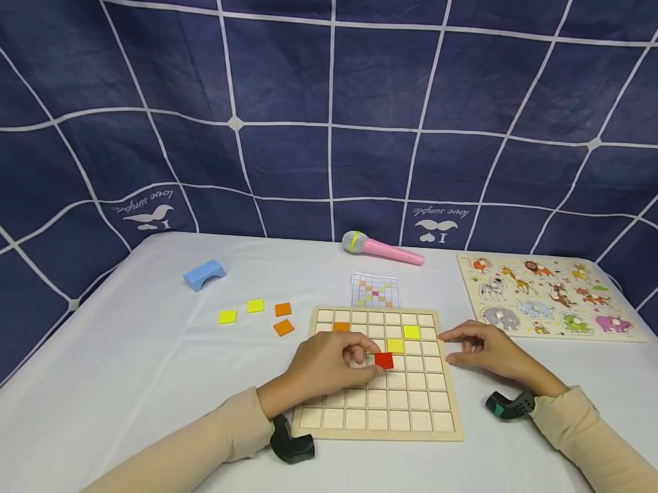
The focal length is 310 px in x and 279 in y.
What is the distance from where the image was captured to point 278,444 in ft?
1.20

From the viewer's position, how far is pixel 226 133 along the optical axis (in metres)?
0.54

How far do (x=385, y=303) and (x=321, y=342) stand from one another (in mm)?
193

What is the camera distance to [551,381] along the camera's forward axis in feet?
1.24

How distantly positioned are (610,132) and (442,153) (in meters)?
0.28

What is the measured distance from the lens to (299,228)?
70.1cm

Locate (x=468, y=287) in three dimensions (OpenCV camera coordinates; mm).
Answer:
(273, 90, 588)

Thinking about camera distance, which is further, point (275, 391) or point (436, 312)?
point (436, 312)

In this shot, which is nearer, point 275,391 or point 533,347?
point 275,391

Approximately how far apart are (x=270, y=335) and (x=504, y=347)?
1.171 ft

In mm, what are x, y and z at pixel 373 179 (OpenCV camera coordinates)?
(87, -146, 607)

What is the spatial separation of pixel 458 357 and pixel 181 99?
0.61 meters

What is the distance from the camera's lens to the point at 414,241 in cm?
69.7

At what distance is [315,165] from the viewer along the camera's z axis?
59.0 cm

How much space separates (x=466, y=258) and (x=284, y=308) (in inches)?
15.80

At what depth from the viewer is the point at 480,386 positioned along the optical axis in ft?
1.45

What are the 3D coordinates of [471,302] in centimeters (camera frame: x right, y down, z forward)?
(26.6, 11.7, 56.0)

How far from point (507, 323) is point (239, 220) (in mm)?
581

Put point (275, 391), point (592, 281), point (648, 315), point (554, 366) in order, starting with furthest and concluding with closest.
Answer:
point (592, 281), point (648, 315), point (554, 366), point (275, 391)

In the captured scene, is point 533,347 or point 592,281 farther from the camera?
point 592,281

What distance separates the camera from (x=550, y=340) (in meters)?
0.49

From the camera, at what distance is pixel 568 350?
0.48m

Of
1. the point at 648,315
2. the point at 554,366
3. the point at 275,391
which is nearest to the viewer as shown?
the point at 275,391
